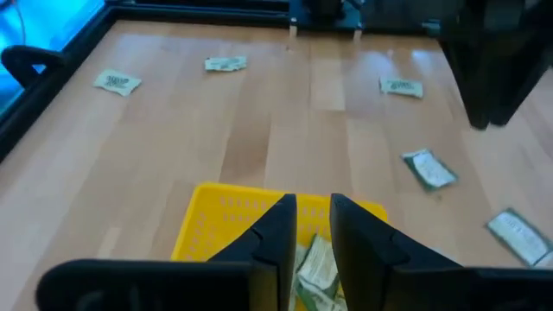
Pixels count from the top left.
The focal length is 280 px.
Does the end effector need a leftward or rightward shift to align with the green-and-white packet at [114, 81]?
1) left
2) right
1) left
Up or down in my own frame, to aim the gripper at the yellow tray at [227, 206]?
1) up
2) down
2) down
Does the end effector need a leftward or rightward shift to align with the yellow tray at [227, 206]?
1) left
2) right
1) left
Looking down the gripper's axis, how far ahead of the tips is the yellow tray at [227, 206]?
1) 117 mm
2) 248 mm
1) 117 mm
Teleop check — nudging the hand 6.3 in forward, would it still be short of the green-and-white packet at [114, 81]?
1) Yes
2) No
1) Yes
